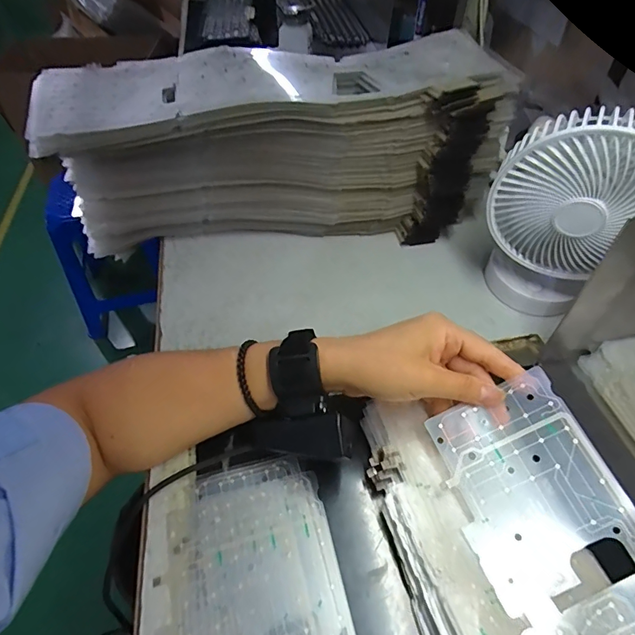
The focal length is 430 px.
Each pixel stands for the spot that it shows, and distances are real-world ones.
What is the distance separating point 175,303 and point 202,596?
0.277 meters

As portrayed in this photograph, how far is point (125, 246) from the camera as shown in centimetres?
51.4

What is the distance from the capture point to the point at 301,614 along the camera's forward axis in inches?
11.20

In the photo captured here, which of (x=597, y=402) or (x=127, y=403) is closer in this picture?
(x=127, y=403)

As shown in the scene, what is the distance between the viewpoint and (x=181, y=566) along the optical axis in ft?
1.001

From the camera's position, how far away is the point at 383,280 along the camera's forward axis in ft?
1.593

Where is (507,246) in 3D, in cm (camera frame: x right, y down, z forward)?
(18.5, -6.9, 42.1)

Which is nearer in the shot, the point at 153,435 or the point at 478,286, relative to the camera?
the point at 153,435

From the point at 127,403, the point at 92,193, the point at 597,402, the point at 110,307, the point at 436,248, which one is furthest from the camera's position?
the point at 110,307

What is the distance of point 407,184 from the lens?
47.5 centimetres

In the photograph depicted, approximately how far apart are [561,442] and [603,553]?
0.067 metres

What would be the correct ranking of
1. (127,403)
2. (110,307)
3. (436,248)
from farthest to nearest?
(110,307) > (436,248) > (127,403)

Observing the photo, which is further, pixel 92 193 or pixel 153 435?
pixel 92 193

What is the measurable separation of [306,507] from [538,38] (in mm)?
862

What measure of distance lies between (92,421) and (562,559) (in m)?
0.330

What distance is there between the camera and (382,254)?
51.3cm

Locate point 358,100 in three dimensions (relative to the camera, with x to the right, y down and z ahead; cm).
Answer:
(3.9, -20.4, 40.7)

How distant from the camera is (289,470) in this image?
1.138 feet

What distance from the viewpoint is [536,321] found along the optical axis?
0.452 meters

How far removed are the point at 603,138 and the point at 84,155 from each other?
1.456 feet

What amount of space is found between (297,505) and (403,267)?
11.28 inches

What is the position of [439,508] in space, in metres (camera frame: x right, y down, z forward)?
(0.084, 0.132, 0.299)

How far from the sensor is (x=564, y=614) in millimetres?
254
